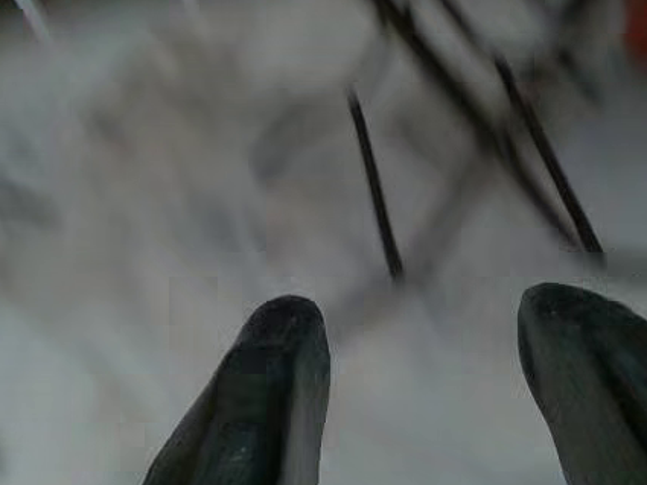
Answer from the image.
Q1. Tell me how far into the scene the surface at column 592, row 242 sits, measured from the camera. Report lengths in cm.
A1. 78.8 centimetres, roughly.

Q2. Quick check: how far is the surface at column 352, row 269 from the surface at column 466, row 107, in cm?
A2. About 43.4 centimetres, straight-line.

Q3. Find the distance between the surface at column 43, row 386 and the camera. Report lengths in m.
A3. Close to 0.976 metres.

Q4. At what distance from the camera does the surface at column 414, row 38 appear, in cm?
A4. About 59.6 centimetres from the camera.

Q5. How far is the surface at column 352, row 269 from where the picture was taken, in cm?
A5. Roughly 98.3 centimetres from the viewpoint.

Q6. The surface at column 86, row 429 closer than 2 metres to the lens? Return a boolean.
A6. true

